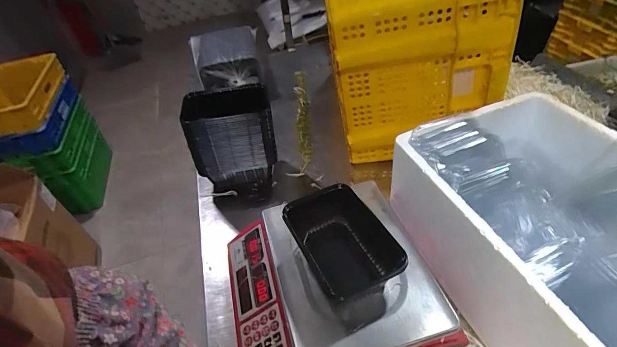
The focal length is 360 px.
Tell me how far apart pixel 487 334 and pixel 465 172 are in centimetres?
23.9

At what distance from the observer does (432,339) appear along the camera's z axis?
467 mm

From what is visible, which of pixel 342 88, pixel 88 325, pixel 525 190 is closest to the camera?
pixel 88 325

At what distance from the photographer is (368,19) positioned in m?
0.61

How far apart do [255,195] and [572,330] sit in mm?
627

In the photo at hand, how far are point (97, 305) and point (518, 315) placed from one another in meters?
0.47

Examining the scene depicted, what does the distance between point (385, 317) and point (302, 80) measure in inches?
34.53

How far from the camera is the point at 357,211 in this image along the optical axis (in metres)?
0.59

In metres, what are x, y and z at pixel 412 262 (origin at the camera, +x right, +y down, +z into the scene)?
(0.154, 0.134, 0.532)

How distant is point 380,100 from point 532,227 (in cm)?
35.4

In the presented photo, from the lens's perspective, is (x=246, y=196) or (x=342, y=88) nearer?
(x=342, y=88)

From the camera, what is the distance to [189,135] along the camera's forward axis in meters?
0.71

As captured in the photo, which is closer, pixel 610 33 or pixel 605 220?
pixel 605 220

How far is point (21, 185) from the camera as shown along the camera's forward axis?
1.42 meters

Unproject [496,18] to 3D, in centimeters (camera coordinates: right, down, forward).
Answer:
(32.1, -26.4, 61.8)

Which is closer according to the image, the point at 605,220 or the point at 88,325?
the point at 88,325

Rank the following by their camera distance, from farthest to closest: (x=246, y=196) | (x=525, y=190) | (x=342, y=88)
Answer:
(x=246, y=196) > (x=342, y=88) > (x=525, y=190)

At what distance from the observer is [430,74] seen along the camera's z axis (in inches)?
27.31

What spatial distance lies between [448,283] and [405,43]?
42.0 cm

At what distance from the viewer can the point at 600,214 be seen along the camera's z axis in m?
0.53

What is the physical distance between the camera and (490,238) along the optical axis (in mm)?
451

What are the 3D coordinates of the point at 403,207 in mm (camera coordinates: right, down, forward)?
(181, 65, 680)

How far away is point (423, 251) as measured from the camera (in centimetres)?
63.6
